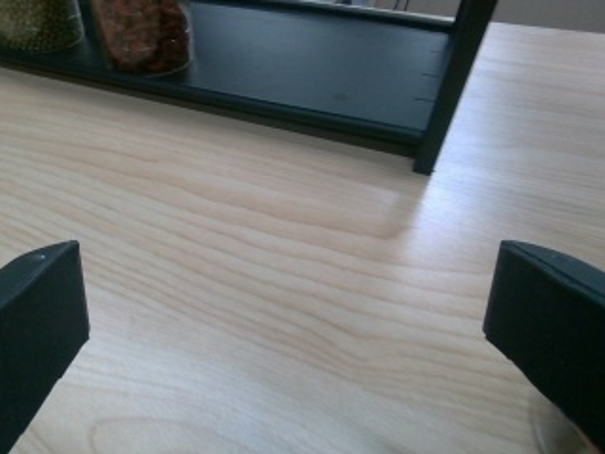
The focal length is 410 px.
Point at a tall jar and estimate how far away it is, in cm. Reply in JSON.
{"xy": [144, 25], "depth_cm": 26.3}
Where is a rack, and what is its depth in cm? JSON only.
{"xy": [346, 74], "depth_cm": 27.9}
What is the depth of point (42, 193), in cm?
20.4
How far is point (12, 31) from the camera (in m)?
0.299
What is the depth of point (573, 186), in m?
0.209
